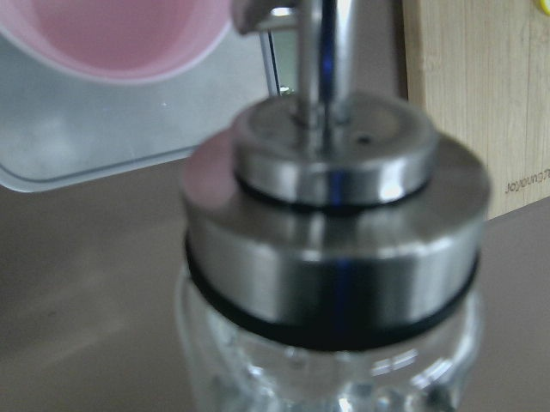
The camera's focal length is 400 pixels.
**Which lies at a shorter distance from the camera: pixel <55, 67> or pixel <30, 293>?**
Closer: pixel <55, 67>

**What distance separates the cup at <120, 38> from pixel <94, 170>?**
About 0.064 meters.

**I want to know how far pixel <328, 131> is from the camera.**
Approximately 0.241 meters.

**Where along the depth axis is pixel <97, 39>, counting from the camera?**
Around 0.177 meters.

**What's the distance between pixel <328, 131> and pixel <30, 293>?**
Approximately 0.203 meters.

